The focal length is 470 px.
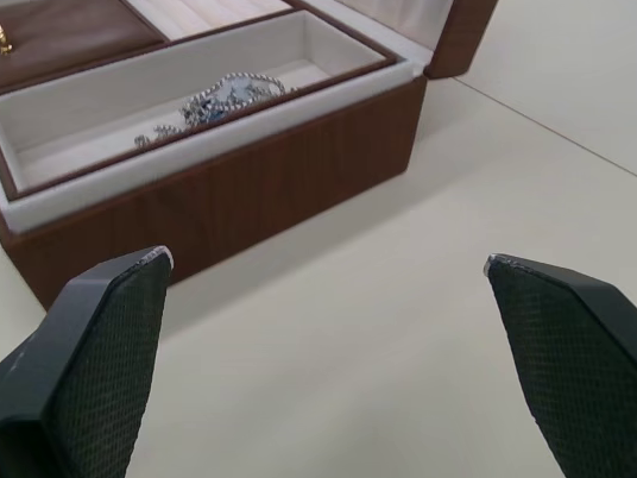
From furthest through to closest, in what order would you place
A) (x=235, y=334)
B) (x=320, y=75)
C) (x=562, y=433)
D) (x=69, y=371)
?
(x=320, y=75)
(x=235, y=334)
(x=562, y=433)
(x=69, y=371)

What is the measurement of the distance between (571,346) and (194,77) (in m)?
0.193

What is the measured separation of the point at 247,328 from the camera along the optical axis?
0.547 ft

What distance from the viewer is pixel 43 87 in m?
0.168

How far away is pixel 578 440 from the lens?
2.96 inches

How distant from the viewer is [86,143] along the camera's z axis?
0.200 metres

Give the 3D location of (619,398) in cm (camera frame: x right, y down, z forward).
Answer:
(4.2, 2.2, 6.6)

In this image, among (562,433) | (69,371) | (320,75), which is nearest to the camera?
(69,371)

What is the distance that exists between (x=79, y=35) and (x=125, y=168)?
0.096m

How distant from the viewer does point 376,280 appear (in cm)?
18.5

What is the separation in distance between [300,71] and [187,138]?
10.8 centimetres

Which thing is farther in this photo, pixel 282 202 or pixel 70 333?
pixel 282 202

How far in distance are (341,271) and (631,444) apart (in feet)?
0.419

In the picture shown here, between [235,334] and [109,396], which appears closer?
[109,396]

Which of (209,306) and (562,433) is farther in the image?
(209,306)

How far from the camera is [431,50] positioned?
7.91 inches

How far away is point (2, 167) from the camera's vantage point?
0.435 feet

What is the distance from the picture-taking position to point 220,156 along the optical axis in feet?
0.504

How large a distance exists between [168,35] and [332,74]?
0.259ft

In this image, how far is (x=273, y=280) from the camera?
0.182 meters

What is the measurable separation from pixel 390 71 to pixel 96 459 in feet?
0.536

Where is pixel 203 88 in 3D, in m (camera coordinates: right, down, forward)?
(-0.056, -0.073, 0.220)

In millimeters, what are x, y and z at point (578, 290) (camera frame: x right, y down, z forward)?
(42, 8, 76)
